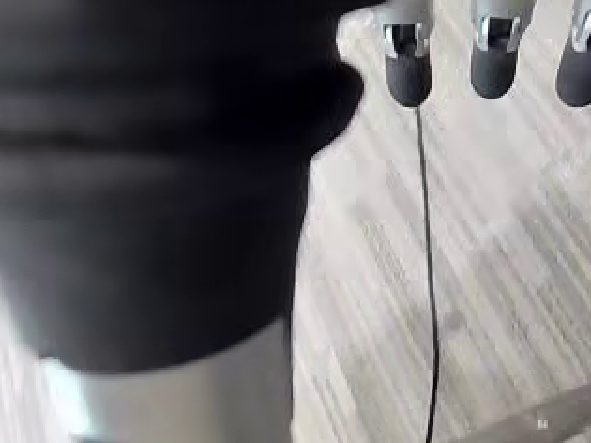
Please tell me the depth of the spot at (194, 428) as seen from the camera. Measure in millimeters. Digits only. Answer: 103
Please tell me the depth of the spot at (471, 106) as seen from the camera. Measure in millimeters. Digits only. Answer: 707
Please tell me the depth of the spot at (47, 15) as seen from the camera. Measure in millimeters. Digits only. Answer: 55
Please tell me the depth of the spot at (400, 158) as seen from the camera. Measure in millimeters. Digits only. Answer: 795
